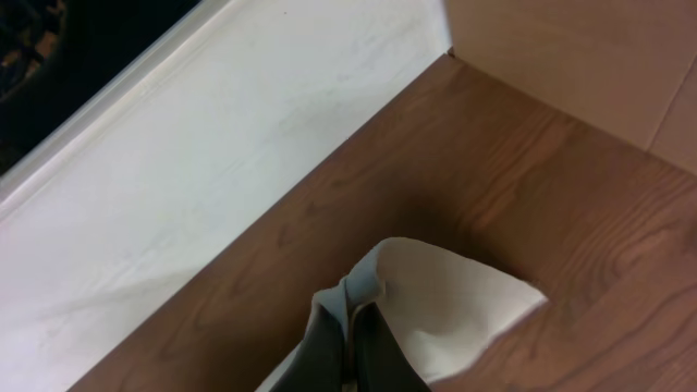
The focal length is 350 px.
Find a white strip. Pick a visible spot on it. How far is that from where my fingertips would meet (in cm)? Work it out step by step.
Where the fingertips would meet: at (344, 324), depth ≈ 9.5 cm
White strip: at (219, 143), depth ≈ 61.8 cm
Ahead = object depth − fingertip depth = 61.8 − 9.5 = 52.3 cm
Right of the fingertips ≈ -22.0 cm
Down from the fingertips ≈ -12.5 cm
Distance = √(ahead² + right² + down²) = √(52.3² + (-22.0)² + (-12.5)²) = 58.1 cm
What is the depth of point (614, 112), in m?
0.534
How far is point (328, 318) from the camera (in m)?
0.078
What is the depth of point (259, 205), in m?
0.758
